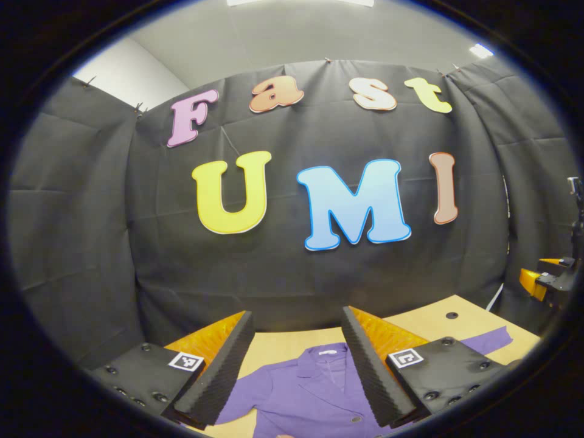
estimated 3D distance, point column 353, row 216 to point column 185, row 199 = 72.8 cm
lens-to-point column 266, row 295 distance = 71.1 cm
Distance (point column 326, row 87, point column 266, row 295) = 110.5 cm
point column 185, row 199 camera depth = 79.8 cm
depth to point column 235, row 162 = 78.9 cm
